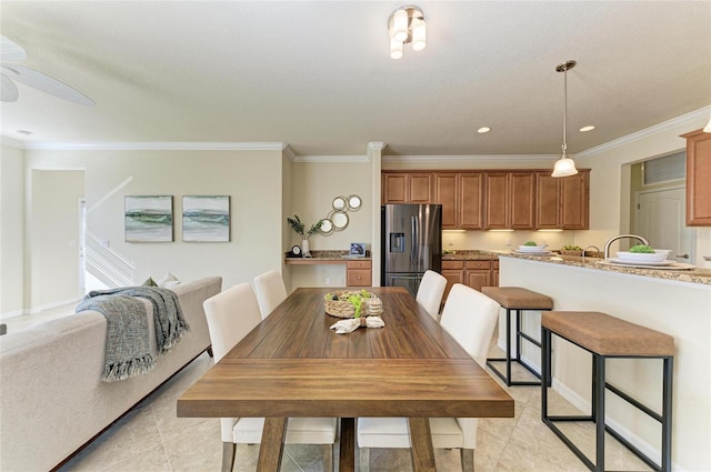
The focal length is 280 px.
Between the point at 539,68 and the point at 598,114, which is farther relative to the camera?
the point at 598,114

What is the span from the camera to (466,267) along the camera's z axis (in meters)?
4.33

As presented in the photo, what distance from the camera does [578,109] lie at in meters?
2.99

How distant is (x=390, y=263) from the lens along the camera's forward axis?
413 cm

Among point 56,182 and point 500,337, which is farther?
point 56,182

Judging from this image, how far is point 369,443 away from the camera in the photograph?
115cm

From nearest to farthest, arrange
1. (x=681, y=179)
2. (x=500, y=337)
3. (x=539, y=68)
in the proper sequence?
1. (x=539, y=68)
2. (x=500, y=337)
3. (x=681, y=179)

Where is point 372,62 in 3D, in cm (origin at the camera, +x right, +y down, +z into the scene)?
(13, -134, 216)

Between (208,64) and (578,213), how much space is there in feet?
17.8

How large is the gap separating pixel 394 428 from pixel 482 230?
13.9ft

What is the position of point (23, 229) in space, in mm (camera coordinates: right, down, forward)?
(-4931, -99, 4160)

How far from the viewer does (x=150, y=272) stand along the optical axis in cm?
429

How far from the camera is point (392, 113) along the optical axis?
309 centimetres

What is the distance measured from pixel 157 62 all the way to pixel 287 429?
270 centimetres

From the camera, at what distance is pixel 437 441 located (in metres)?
1.16

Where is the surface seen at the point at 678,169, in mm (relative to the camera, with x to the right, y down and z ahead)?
(4499, -929, 3900)

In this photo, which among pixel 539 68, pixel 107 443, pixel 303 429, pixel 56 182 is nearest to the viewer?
pixel 303 429

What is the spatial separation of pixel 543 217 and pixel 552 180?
61 centimetres

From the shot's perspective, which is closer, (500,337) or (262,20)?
(262,20)

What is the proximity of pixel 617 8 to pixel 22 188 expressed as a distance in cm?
701

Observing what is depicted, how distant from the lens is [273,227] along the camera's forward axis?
4.29 meters

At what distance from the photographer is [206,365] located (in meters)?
2.68

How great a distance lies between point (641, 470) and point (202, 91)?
4095mm
